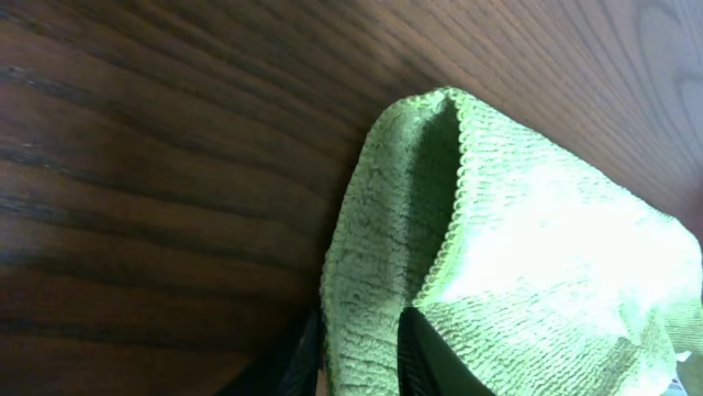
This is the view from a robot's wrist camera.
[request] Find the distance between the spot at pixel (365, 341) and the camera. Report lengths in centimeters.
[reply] 10
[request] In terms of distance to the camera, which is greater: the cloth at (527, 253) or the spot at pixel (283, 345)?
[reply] cloth at (527, 253)
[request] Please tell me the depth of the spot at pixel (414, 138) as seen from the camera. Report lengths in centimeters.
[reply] 10
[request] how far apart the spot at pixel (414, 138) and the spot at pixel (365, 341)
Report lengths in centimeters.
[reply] 6
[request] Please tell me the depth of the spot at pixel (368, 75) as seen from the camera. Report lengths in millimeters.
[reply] 104
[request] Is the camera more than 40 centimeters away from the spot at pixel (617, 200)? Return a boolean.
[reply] false
